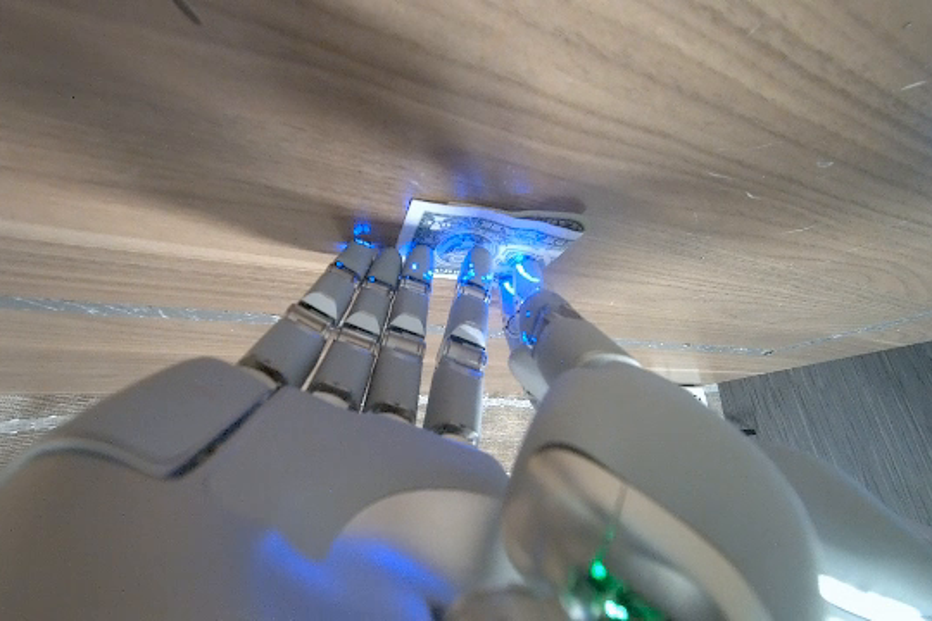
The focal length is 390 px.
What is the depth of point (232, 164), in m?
0.132
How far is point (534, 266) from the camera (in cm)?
18.5
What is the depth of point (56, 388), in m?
0.392
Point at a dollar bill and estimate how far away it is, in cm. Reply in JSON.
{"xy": [453, 226], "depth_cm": 16.8}
